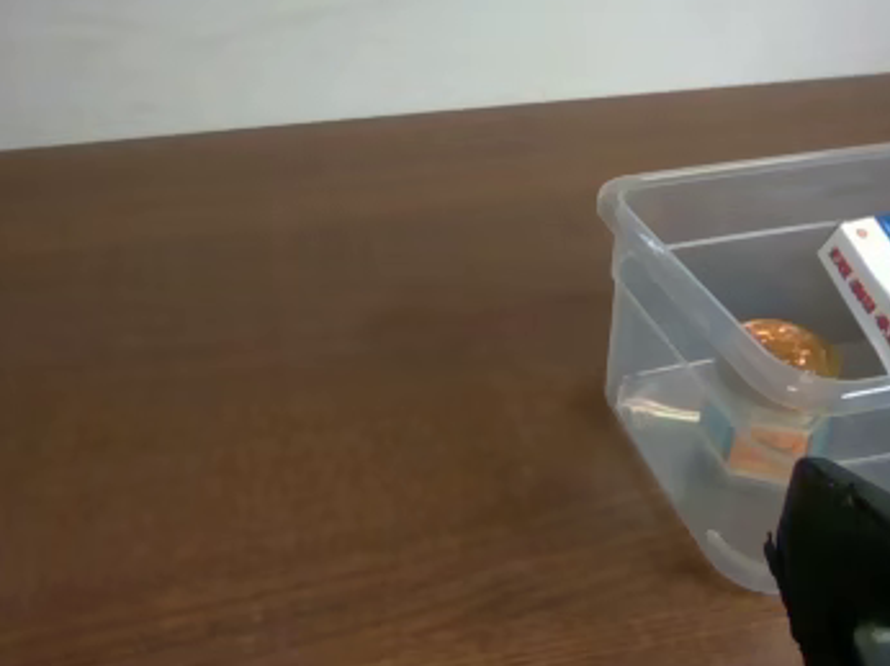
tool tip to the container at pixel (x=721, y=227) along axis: 0.228 m
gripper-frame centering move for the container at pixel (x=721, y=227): 0.136 m right, 0.081 m down
